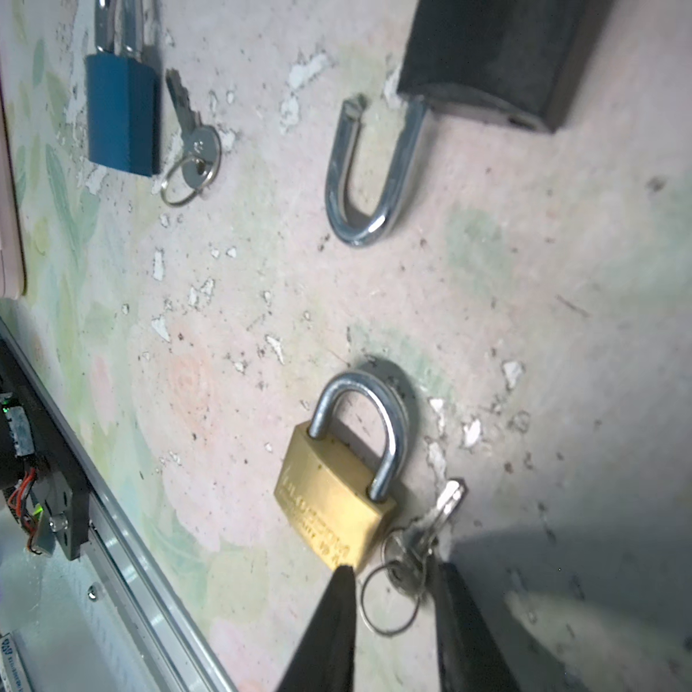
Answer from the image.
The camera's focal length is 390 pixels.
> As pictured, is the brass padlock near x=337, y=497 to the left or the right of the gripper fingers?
Left.
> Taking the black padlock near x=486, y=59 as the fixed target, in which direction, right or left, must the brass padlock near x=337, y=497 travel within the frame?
Right.
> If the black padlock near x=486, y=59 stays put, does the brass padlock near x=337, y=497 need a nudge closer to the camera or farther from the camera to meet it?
Closer.
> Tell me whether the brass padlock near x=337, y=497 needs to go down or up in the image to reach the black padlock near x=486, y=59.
Up.
